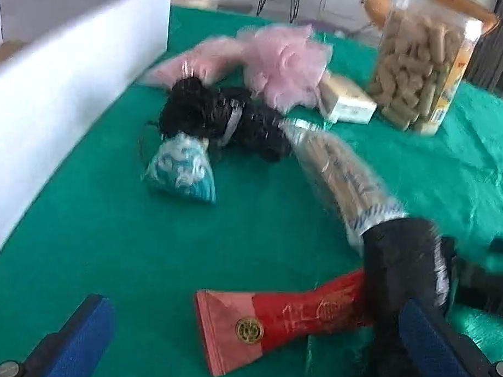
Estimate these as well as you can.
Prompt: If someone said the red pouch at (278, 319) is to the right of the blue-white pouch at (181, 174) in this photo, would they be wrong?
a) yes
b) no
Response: b

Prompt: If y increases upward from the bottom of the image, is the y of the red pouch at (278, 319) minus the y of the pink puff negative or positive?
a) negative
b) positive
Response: a

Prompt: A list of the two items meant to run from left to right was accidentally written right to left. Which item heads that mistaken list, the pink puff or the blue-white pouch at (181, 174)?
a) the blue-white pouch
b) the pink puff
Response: b

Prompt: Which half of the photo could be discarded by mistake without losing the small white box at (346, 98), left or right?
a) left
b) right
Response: a

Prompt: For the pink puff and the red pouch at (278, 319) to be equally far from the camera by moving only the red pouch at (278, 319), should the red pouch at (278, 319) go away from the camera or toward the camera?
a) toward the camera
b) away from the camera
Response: b

